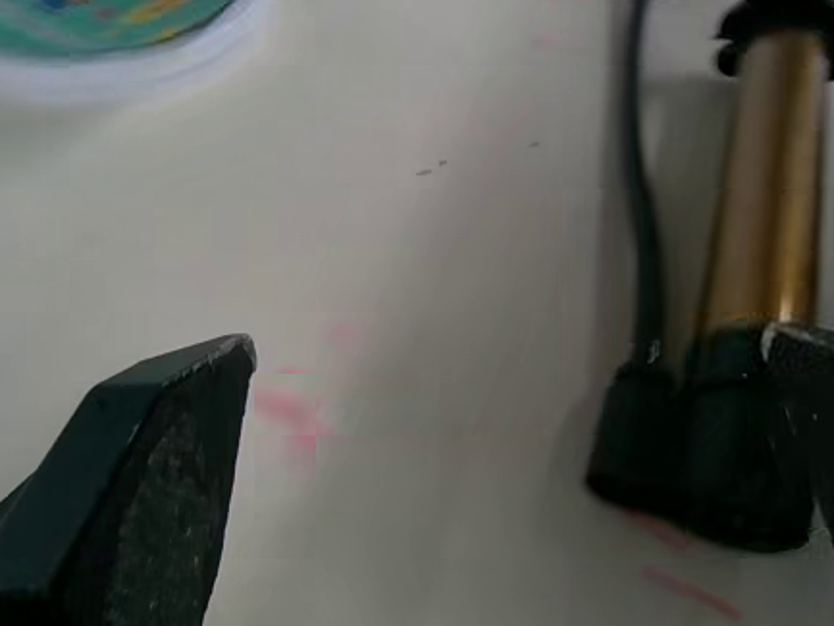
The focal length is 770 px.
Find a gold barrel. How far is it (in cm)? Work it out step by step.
Location: (761, 260)
Edge pixels: (725, 177), (818, 192)
Size in pixels = sqrt((818 - 725)^2 + (192 - 177)^2) = 94 px
Real size ≈ 2.4 cm
Distance from the camera = focal length * real size / size in pixels = 770 * 2.4 / 94 = 19.7 cm
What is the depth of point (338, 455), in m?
0.159
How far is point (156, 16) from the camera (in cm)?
19.9
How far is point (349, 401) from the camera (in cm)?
16.7
